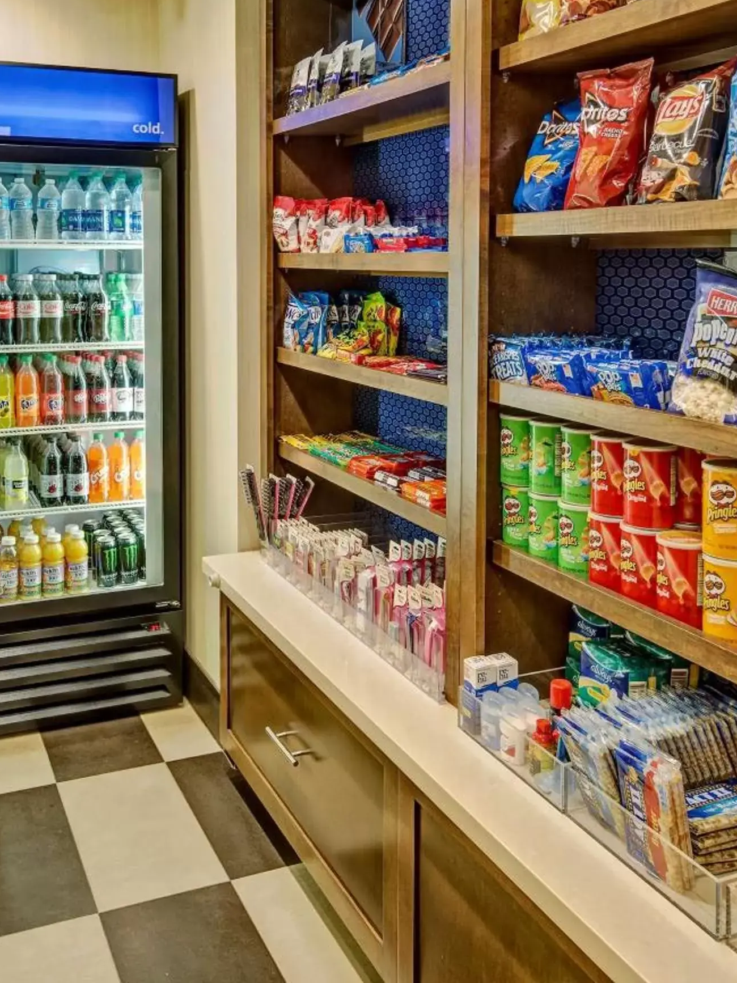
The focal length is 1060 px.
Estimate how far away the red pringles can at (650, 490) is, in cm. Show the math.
Opposite edges: (651, 442), (648, 529)
Physical span ~ 15.1 cm
Span in the image = sqrt((651 - 648)**2 + (529 - 442)**2) = 87 px
Distance = focal length * physical span / span in the image = 1060 * 15.1 / 87 = 184.0 cm
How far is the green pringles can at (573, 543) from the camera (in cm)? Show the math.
Opposite edges: (573, 503), (572, 573)
Physical span ~ 13.4 cm
Span in the image = sqrt((573 - 572)**2 + (573 - 503)**2) = 70 px
Distance = focal length * physical span / span in the image = 1060 * 13.4 / 70 = 202.9 cm
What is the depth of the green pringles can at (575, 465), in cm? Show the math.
Opposite edges: (575, 427), (574, 504)
Physical span ~ 14.7 cm
Span in the image = sqrt((575 - 574)**2 + (504 - 427)**2) = 77 px
Distance = focal length * physical span / span in the image = 1060 * 14.7 / 77 = 202.4 cm
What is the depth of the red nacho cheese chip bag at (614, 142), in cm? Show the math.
Opposite edges: (617, 66), (601, 207)
Physical span ~ 25.5 cm
Span in the image = sqrt((617 - 601)**2 + (207 - 66)**2) = 142 px
Distance = focal length * physical span / span in the image = 1060 * 25.5 / 142 = 190.4 cm
